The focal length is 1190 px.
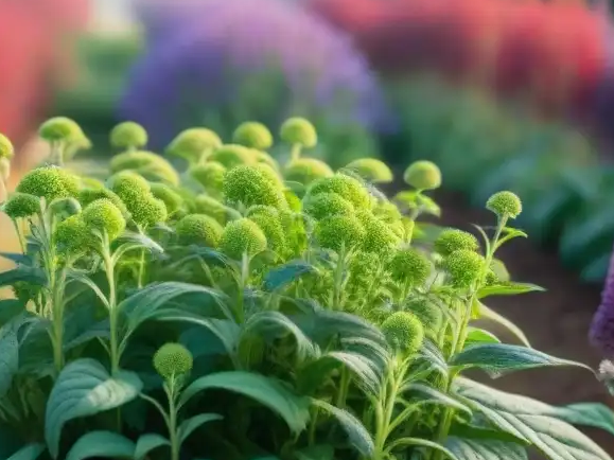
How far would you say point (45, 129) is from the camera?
243 centimetres

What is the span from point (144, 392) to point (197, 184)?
661 mm

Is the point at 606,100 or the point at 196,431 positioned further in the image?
the point at 606,100

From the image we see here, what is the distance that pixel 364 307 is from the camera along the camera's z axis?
220 centimetres

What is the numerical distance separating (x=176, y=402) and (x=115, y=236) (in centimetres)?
35

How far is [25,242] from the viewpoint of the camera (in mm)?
2278

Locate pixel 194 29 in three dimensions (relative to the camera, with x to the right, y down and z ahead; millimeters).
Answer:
(-812, -1452, 8557)

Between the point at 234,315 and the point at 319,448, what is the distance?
1.03 feet

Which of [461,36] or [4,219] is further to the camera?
[461,36]

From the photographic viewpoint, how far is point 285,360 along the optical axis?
2.17 meters

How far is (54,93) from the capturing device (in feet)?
36.9

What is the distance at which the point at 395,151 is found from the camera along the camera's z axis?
811 centimetres

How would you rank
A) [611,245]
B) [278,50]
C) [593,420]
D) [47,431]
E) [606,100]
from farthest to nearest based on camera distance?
1. [278,50]
2. [606,100]
3. [611,245]
4. [593,420]
5. [47,431]

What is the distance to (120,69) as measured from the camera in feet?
54.2

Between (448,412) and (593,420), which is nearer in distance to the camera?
(448,412)

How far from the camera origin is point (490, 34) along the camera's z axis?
7791 millimetres

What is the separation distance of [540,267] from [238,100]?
2653mm

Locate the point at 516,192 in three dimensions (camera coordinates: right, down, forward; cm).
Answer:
(104, -19, 594)

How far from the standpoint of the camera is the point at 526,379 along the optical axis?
3.88 meters

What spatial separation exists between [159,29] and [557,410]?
12.1 meters

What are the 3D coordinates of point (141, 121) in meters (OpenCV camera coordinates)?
(-1.06, -0.69, 7.58)

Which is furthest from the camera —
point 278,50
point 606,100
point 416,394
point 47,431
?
point 278,50

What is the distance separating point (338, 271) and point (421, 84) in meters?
6.32
